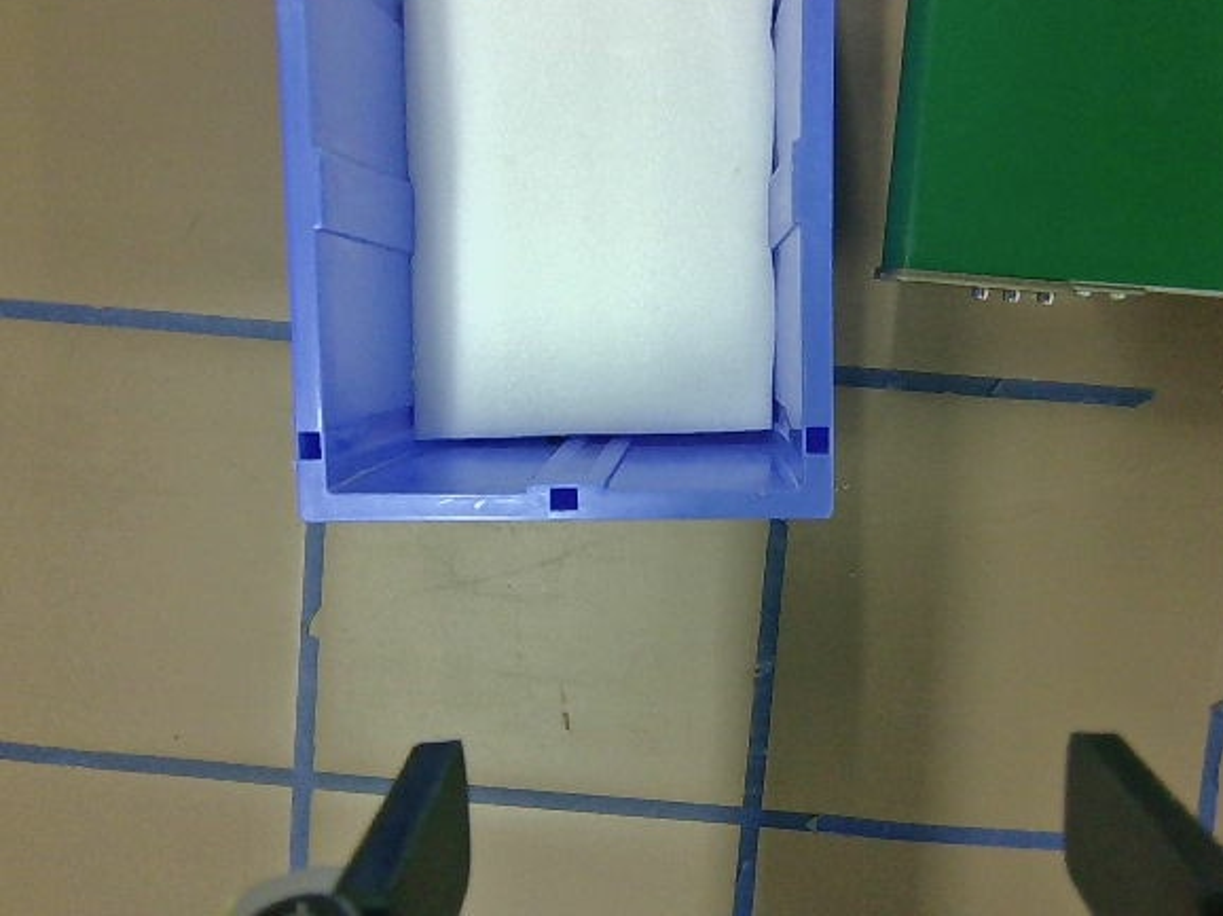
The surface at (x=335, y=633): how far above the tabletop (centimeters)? 0.0
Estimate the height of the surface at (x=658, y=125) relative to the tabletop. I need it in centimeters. 3.6
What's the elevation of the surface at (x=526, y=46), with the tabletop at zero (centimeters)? 3.6
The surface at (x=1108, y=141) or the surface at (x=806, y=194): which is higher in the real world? surface at (x=806, y=194)
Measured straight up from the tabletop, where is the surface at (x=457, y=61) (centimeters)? 3.7
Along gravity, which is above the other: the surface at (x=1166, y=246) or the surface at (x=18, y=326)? surface at (x=1166, y=246)
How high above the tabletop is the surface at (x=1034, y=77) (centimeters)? 7.0
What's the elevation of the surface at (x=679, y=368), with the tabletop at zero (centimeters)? 3.6
